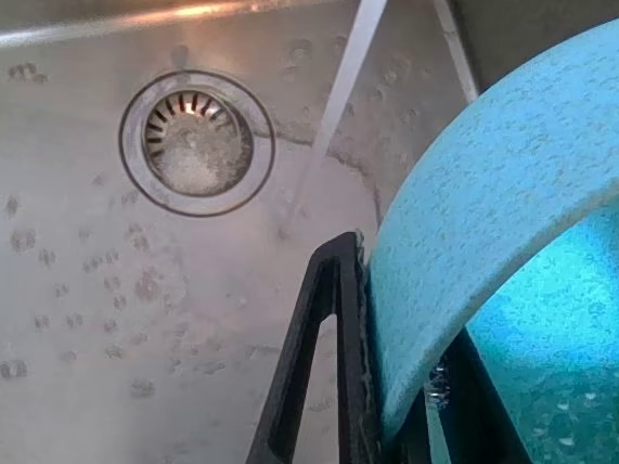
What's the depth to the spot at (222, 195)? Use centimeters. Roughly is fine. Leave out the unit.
52
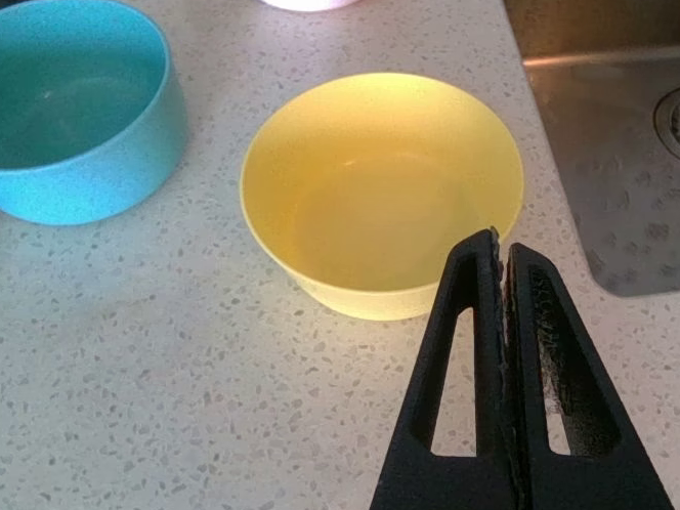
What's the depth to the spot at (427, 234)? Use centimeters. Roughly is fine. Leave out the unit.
31
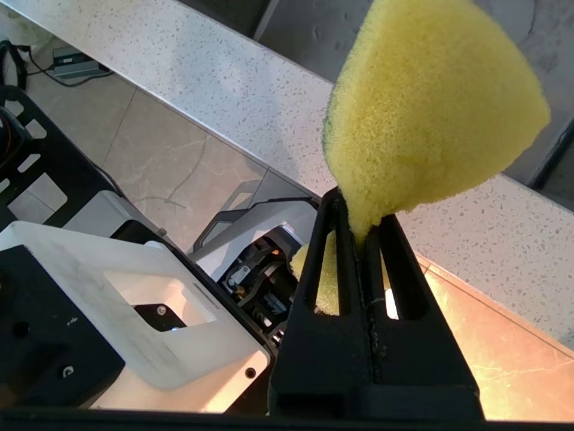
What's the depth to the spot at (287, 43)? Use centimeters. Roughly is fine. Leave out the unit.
59
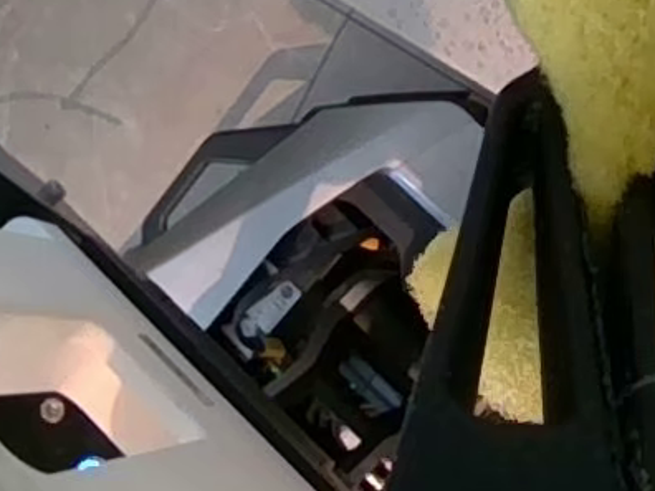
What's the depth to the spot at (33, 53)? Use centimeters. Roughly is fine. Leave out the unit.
140
